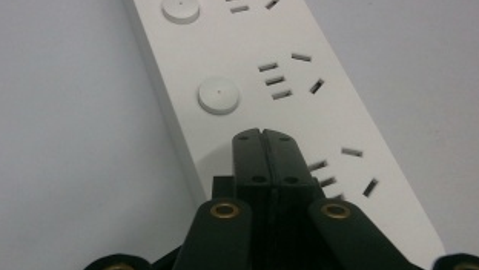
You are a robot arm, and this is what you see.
I need the width of the round button. Tell me briefly. -> Width-wise, the round button comes in at 0.6 inches.
